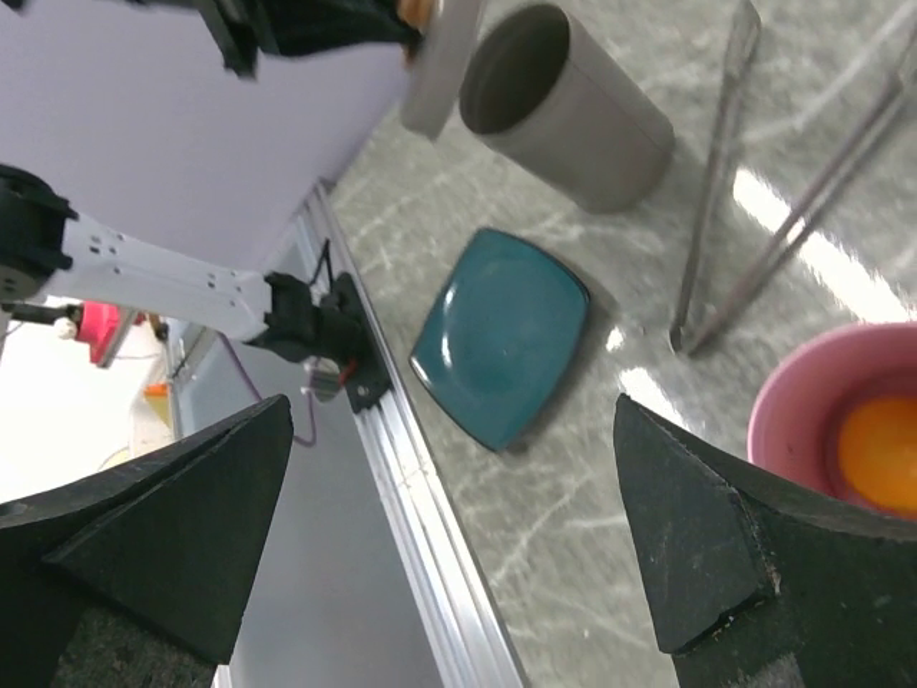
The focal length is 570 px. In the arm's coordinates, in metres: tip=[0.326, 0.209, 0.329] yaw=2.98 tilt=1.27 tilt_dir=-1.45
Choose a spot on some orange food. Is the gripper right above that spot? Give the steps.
Orange food: at (877, 443)
Going straight down, the gripper lands at: (783, 466)
Error right in the image ≈ 0.059 m
Error up in the image ≈ 0.009 m
Image right, in the arm's axes = (cos(yaw), sin(yaw)) = (cos(2.98), sin(2.98)) = (-0.987, 0.161)
Image up, in the arm's axes = (-sin(yaw), cos(yaw)) = (-0.161, -0.987)
Move = error right · image right + error up · image up = 0.059 · (-0.987, 0.161) + 0.009 · (-0.161, -0.987) = (-0.060, 0.001) m
New position = tip + move = (0.326, 0.209) + (-0.060, 0.001) = (0.266, 0.210) m
Length of the move = √((-0.060)² + 0.001²) = 0.060 m
Lined up (within 0.02 m)? 0.060 ≥ 0.02, so no
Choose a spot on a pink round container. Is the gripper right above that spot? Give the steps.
Pink round container: at (854, 364)
Going straight down, the gripper lands at: (783, 466)
Error right in the image ≈ 0.062 m
Error up in the image ≈ 0.043 m
Image right, in the arm's axes = (cos(yaw), sin(yaw)) = (cos(2.98), sin(2.98)) = (-0.987, 0.161)
Image up, in the arm's axes = (-sin(yaw), cos(yaw)) = (-0.161, -0.987)
Move = error right · image right + error up · image up = 0.062 · (-0.987, 0.161) + 0.043 · (-0.161, -0.987) = (-0.068, -0.032) m
New position = tip + move = (0.326, 0.209) + (-0.068, -0.032) = (0.258, 0.177) m
Length of the move = √((-0.068)² + (-0.032)²) = 0.075 m
Lined up (within 0.02 m)? 0.075 ≥ 0.02, so no
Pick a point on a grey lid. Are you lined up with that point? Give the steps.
Grey lid: at (437, 75)
Going straight down, the gripper lands at: (783, 466)
Error right in the image ≈ -0.074 m
Error up in the image ≈ 0.191 m
Image right, in the arm's axes = (cos(yaw), sin(yaw)) = (cos(2.98), sin(2.98)) = (-0.987, 0.161)
Image up, in the arm's axes = (-sin(yaw), cos(yaw)) = (-0.161, -0.987)
Move = error right · image right + error up · image up = -0.074 · (-0.987, 0.161) + 0.191 · (-0.161, -0.987) = (0.042, -0.200) m
New position = tip + move = (0.326, 0.209) + (0.042, -0.200) = (0.368, 0.009) m
Length of the move = √(0.042² + (-0.200)²) = 0.204 m
Lined up (within 0.02 m)? 0.204 ≥ 0.02, so no
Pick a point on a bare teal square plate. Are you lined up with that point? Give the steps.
Bare teal square plate: at (505, 326)
Going straight down, the gripper lands at: (783, 466)
Error right in the image ≈ -0.223 m
Error up in the image ≈ 0.141 m
Image right, in the arm's axes = (cos(yaw), sin(yaw)) = (cos(2.98), sin(2.98)) = (-0.987, 0.161)
Image up, in the arm's axes = (-sin(yaw), cos(yaw)) = (-0.161, -0.987)
Move = error right · image right + error up · image up = -0.223 · (-0.987, 0.161) + 0.141 · (-0.161, -0.987) = (0.197, -0.175) m
New position = tip + move = (0.326, 0.209) + (0.197, -0.175) = (0.523, 0.034) m
Length of the move = √(0.197² + (-0.175)²) = 0.264 m
Lined up (within 0.02 m)? 0.264 ≥ 0.02, so no
